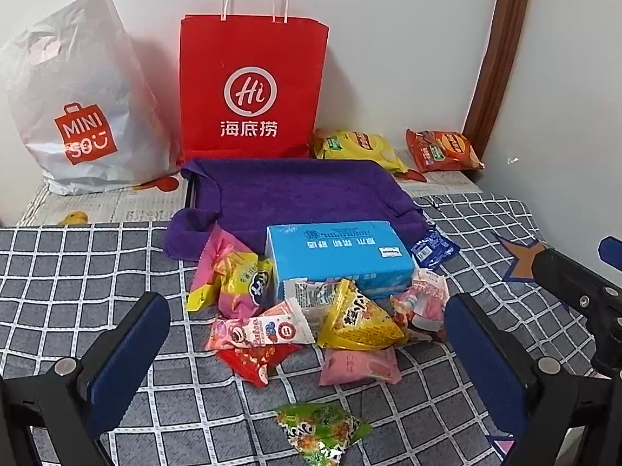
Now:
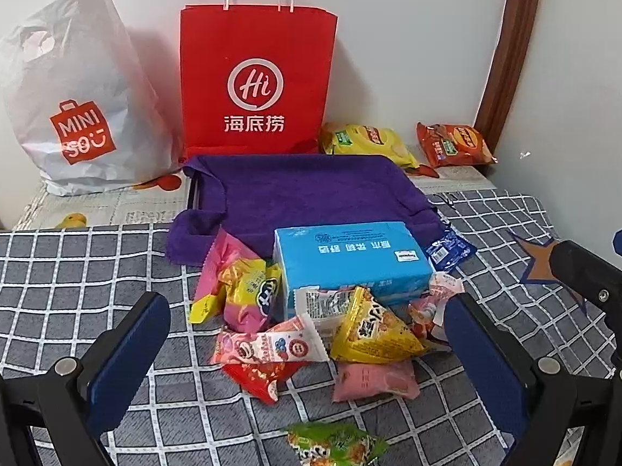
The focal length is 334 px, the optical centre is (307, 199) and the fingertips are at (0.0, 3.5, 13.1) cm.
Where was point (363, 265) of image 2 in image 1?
[349, 259]
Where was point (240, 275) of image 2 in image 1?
[234, 266]
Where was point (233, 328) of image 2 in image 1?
[227, 316]
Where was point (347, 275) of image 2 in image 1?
[333, 269]
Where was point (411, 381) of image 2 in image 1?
[394, 368]
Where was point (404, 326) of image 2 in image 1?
[386, 315]
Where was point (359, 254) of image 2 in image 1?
[345, 250]
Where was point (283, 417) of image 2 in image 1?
[272, 399]
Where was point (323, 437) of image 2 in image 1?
[308, 413]
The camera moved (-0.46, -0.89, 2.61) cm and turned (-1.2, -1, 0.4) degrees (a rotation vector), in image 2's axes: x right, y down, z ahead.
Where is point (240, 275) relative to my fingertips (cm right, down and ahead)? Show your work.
Match in image 1: (234, 266)
Lens distortion: small
With the camera's turn undone = (234, 266) rotated by (1.2, 1, -0.4) degrees = (241, 259)
Shift in y = 259 - 275 = -16 px
Pixels from centre = 259 - 199 = 60 px
Depth = (focal length * move down - pixels from centre * move ahead) / shift = (334 * (-0.89) - 60 * 2.61) / (-16) = (-297.26 - 156.6) / (-16) = -453.86 / (-16) = 28.4 cm
Right of the camera ≈ -5.9 cm
Down from the camera ≈ 6.7 cm
Offset = (right, down, depth) - fingertips = (-5.9, 6.7, 28.4) - (0.0, 3.5, 13.1) = (-5.9, 3.2, 15.3) cm
Would the fingertips close on that exact spot? no
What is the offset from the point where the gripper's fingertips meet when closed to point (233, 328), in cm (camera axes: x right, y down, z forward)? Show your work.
Match in image 1: (227, 316)
Lens distortion: small
With the camera's turn undone = (227, 316) rotated by (1.2, 1, -0.4) degrees = (234, 308)
Shift in y = 308 - 328 = -20 px
Pixels from centre = 308 - 199 = 109 px
Depth = (focal length * move down - pixels from centre * move ahead) / shift = (334 * (-0.89) - 109 * 2.61) / (-20) = (-297.26 - 284.49) / (-20) = -581.75 / (-20) = 29.1 cm
Right of the camera ≈ -6.9 cm
Down from the camera ≈ 12.1 cm
Offset = (right, down, depth) - fingertips = (-6.9, 12.1, 29.1) - (0.0, 3.5, 13.1) = (-6.9, 8.6, 16.0) cm
Would the fingertips close on that exact spot? no
